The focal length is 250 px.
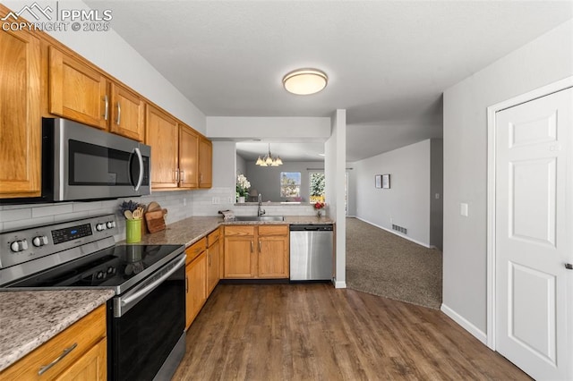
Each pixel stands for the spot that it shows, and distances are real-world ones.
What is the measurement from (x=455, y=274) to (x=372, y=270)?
5.18ft

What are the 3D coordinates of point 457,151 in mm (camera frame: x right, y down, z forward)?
(1736, -394, 2512)

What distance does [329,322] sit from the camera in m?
2.51

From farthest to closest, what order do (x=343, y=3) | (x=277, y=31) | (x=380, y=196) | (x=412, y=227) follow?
(x=380, y=196), (x=412, y=227), (x=277, y=31), (x=343, y=3)

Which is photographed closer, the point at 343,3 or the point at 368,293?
the point at 343,3

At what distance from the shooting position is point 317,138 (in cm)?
382

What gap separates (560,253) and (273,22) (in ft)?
7.94

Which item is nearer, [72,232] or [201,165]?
[72,232]

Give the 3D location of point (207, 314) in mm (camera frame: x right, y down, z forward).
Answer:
(-849, 1328, 2658)

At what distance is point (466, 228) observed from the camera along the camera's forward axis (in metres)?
2.42

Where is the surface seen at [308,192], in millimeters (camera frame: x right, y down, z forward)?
(914, 93, 10344)

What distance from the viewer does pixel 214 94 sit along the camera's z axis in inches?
111

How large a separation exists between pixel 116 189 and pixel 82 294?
2.31 feet

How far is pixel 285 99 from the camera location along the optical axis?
117 inches

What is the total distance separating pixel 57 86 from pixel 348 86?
7.58ft

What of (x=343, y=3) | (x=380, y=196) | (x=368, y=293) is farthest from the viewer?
(x=380, y=196)

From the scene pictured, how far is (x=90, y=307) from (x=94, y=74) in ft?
4.41

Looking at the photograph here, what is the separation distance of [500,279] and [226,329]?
96.2 inches

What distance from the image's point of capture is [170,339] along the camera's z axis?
69.5 inches

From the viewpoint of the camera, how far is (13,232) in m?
1.24

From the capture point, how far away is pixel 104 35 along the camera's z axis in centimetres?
163

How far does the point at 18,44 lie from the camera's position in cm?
109

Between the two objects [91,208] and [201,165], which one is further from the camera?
[201,165]
